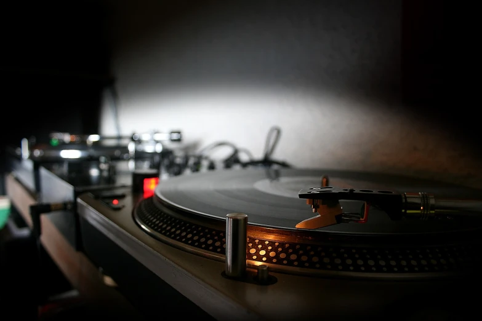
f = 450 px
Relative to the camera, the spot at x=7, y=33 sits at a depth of 65 inches.
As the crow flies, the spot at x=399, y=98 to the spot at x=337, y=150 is 7 inches.
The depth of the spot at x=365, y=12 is 35 inches.
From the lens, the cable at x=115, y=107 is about 66 inches away.
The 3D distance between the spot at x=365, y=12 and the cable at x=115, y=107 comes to 42 inches.
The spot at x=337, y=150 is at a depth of 38 inches.
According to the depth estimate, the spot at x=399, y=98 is 34 inches from the camera.
